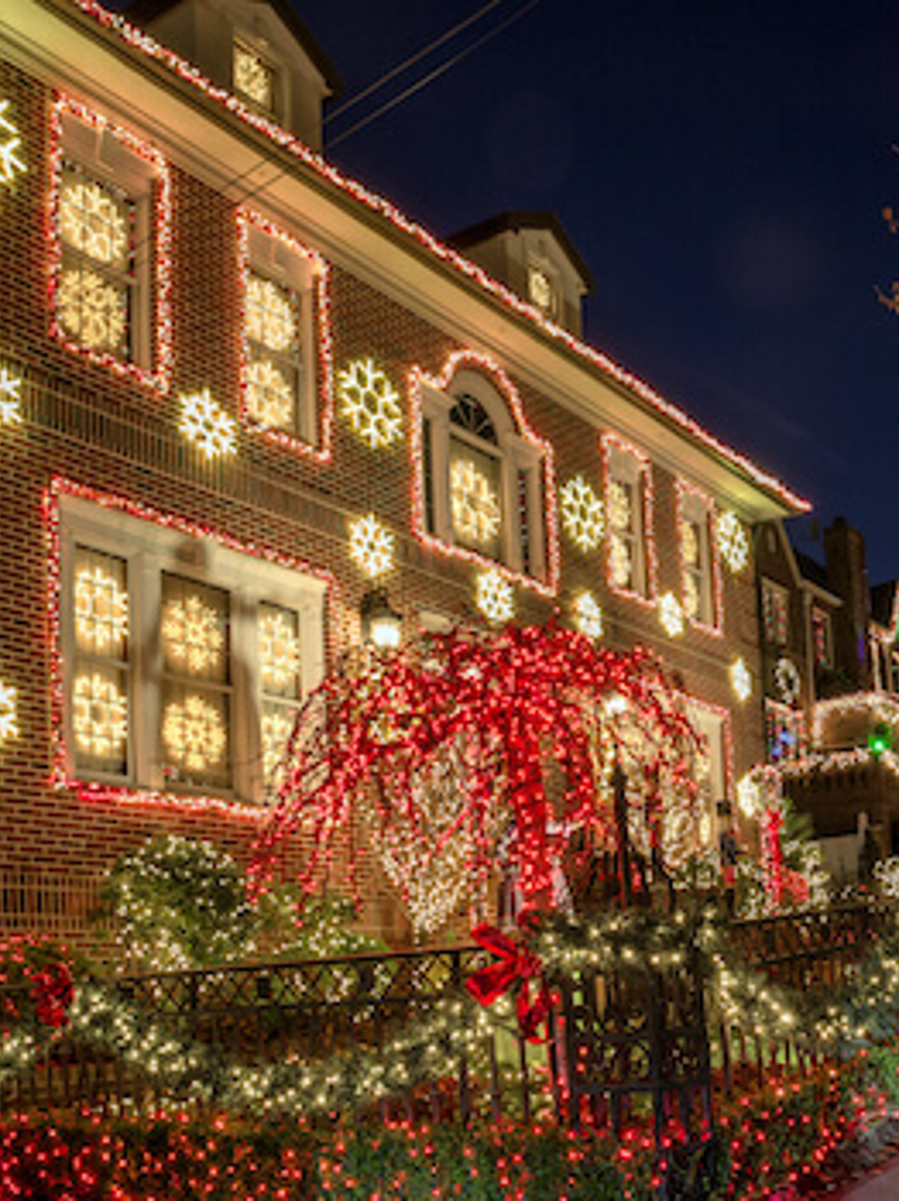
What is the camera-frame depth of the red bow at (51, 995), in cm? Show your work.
Edge pixels: (54, 962), (54, 1028)
Actual size across the line of sight ≈ 34.2 cm
Size in the image = 1028 − 962 = 66 px
Focal length ≈ 1540 px
Distance = focal length × actual size / size in the image = 1540 × 34.2 / 66 = 798.0 cm
